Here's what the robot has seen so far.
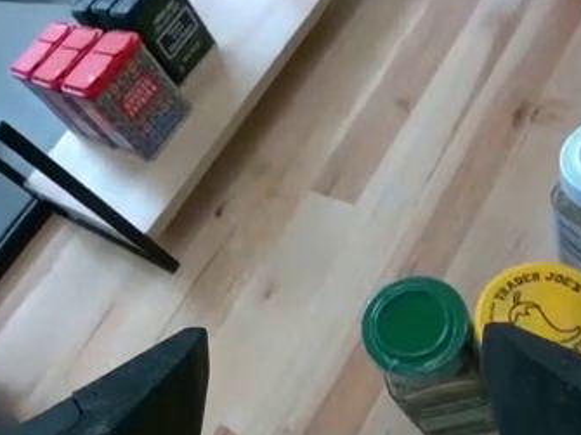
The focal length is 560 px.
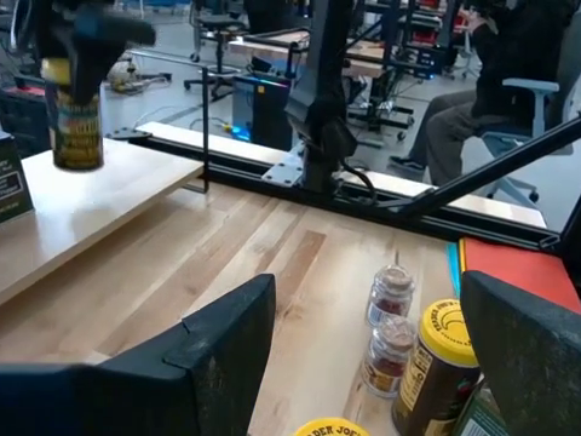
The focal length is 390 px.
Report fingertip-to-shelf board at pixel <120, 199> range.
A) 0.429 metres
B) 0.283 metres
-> A
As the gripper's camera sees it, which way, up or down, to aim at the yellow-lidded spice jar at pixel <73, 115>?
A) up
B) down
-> A
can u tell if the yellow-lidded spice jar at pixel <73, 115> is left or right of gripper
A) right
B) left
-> B
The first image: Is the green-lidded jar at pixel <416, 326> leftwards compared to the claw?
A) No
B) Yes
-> A
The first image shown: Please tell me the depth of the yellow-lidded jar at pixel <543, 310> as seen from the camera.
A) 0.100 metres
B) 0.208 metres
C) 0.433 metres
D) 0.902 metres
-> B
